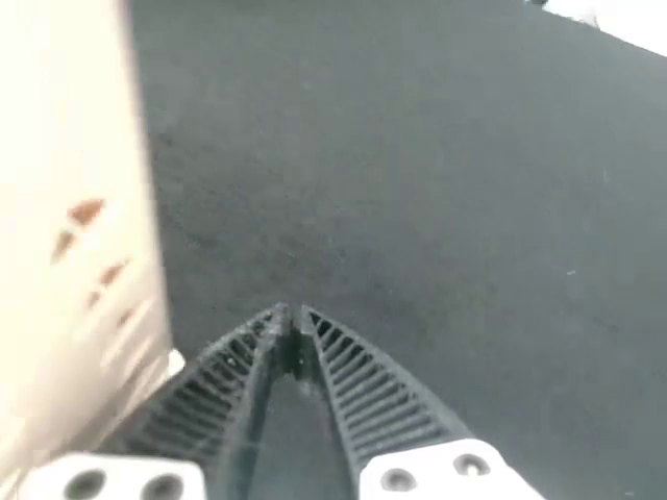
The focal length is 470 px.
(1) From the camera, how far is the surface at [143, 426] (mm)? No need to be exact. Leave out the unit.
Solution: 85
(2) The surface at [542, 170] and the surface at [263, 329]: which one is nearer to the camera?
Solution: surface at [263, 329]
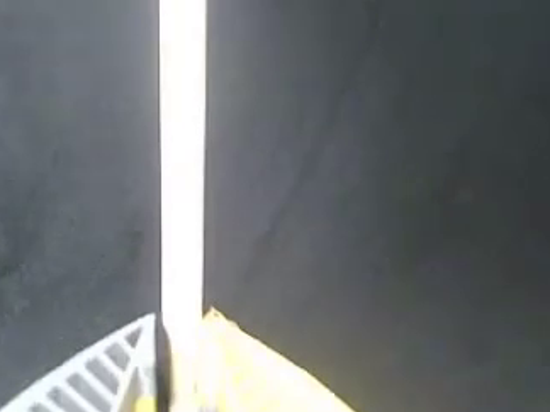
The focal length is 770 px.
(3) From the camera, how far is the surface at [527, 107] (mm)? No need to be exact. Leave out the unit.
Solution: 250
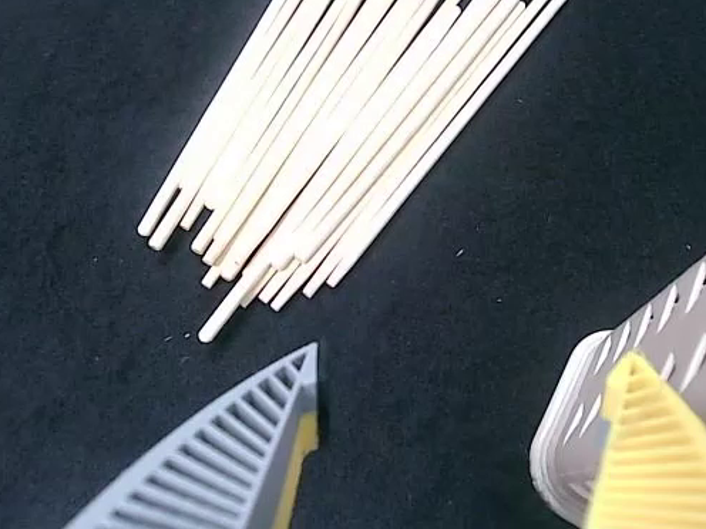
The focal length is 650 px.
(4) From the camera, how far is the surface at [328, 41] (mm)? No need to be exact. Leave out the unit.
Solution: 297
